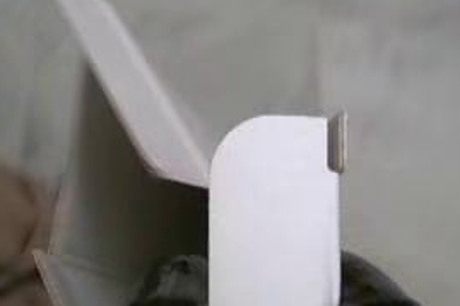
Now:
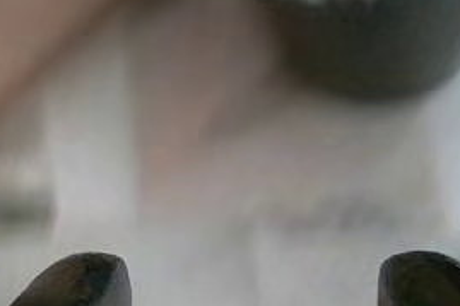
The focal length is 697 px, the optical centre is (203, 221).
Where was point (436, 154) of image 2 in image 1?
out of view
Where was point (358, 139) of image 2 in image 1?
out of view
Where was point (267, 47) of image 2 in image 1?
out of view
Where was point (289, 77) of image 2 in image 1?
out of view
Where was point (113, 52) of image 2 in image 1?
out of view
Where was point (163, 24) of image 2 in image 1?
out of view
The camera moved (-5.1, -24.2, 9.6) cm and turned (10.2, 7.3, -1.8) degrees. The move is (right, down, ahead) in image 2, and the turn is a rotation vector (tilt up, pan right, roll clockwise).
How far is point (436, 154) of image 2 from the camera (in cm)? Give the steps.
Same point in image 1: out of view, so can't triangulate
Estimated depth ≈ 76.3 cm
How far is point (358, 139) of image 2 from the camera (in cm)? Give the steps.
Same point in image 1: out of view, so can't triangulate
Estimated depth ≈ 79.5 cm
